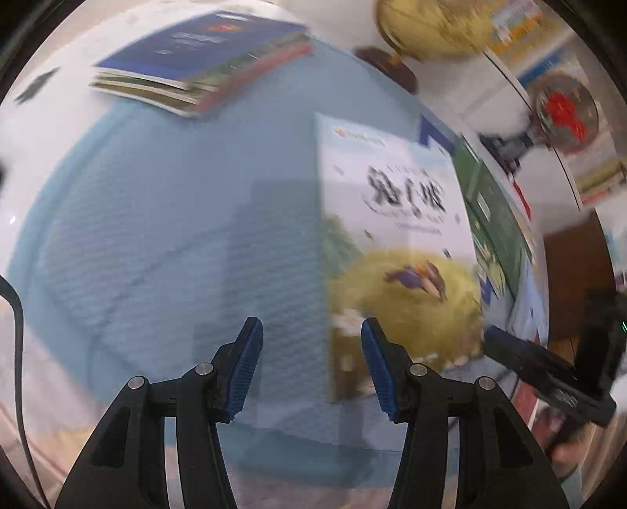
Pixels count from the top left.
(1) How far back from the lens is the green book at pixel (498, 211) in cm?
Solution: 28.0 cm
(2) Is the point at (399, 296) at a shallower depth than the blue mat at pixel (164, 219)? Return a boolean.
Solution: false
(3) Work out how far the point at (344, 232) is from the camera's viewpoint. Give it in cm.
Solution: 17.2 cm
(4) Depth to the point at (265, 359), please. Give it in cm.
Solution: 13.0 cm
